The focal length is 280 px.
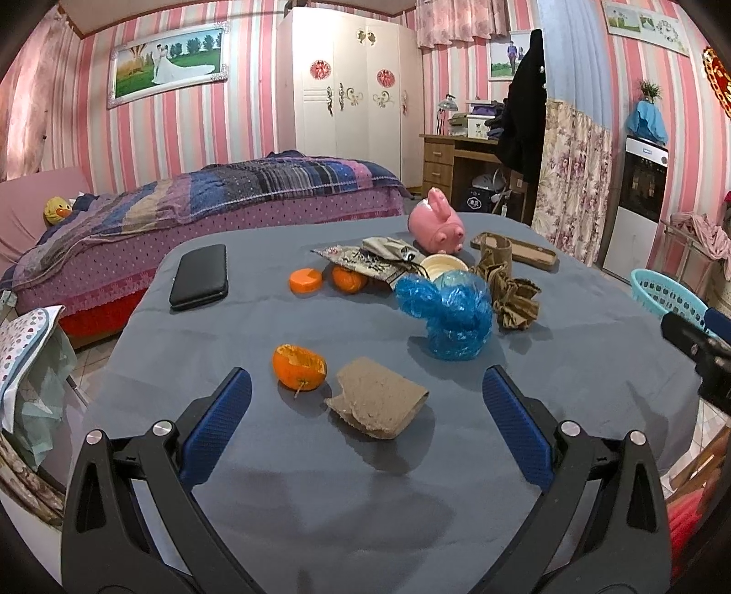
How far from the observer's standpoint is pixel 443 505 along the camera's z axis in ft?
0.409

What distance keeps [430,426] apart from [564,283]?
0.310m

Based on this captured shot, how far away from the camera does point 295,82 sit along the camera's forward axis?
6.549 ft

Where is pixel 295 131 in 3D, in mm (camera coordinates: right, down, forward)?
(-635, -1457, 2232)

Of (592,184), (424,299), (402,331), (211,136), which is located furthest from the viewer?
(211,136)

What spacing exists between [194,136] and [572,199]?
318.4 centimetres

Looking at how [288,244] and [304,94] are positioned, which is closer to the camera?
[288,244]

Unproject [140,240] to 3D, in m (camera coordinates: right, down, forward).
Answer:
(-0.874, -0.198, 0.831)

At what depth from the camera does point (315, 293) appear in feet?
1.065

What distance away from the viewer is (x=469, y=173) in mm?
2275

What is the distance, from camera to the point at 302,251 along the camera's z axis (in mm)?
415

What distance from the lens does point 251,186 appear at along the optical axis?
1068 millimetres

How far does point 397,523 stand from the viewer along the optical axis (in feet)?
0.386

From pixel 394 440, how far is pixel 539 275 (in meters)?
0.328

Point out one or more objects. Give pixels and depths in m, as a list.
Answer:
- pink pig toy [437, 226]: 0.383 m
- flattened cardboard tube [377, 403]: 0.165 m
- half orange peel [299, 367]: 0.196 m
- bed [206, 201]: 0.968 m
- crumpled blue plastic bag [450, 315]: 0.218 m
- pouch [366, 261]: 0.342 m

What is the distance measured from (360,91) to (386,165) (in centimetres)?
87.6

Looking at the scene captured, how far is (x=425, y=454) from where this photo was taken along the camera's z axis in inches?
6.18

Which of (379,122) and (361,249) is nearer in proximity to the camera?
(361,249)
